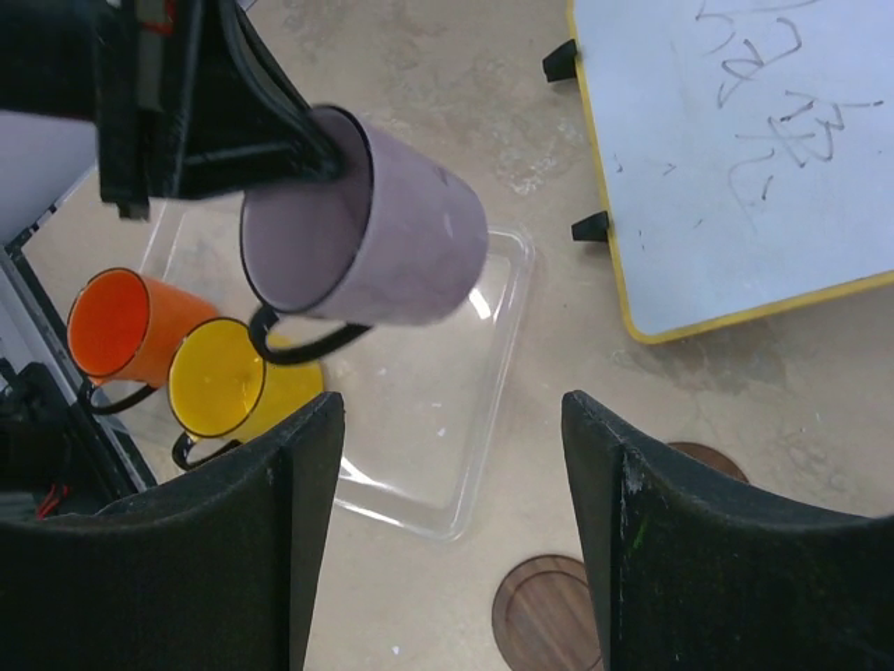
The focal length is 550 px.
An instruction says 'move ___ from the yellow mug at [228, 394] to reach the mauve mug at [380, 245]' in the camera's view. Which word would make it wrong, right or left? Left
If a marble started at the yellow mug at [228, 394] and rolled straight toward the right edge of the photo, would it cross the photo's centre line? Yes
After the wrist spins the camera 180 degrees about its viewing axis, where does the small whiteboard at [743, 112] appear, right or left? Left
